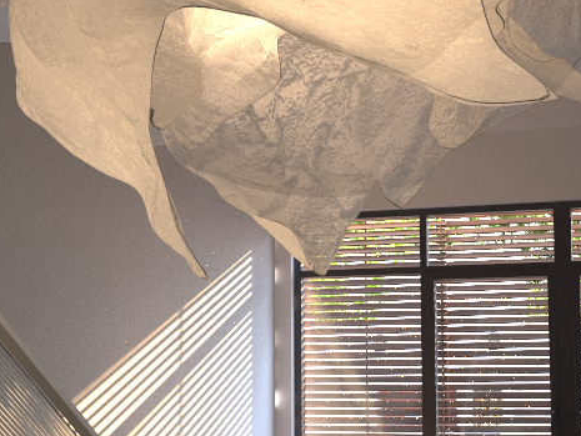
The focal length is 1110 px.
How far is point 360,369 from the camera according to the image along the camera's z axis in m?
9.40

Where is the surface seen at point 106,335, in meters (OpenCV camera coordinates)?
(-1.05, 0.67, 6.30)

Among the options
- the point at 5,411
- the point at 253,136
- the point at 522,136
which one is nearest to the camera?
the point at 253,136

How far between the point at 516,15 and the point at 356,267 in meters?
8.50

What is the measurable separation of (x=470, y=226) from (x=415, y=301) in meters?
0.78

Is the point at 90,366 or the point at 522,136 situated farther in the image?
the point at 522,136

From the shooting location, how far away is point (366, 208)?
30.9 ft

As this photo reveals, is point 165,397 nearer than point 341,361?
Yes

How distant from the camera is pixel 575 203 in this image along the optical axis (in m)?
9.05

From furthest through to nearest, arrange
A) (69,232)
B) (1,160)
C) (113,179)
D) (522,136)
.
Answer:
(522,136)
(113,179)
(69,232)
(1,160)

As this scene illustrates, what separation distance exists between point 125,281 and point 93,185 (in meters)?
0.67

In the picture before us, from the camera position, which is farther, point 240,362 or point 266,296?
point 266,296

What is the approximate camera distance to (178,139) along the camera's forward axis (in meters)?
0.95

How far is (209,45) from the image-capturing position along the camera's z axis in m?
0.94

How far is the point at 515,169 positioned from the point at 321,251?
837 cm

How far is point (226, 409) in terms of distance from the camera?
8.19 meters

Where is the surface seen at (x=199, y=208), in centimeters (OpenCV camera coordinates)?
(-65, -7, 786)

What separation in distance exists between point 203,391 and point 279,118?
6.84m

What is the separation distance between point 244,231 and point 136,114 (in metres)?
8.09

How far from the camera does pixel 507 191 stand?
29.9 feet

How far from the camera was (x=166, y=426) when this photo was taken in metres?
7.07

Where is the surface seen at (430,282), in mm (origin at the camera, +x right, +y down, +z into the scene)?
(1173, 547, 9269)

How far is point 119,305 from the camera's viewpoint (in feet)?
21.3
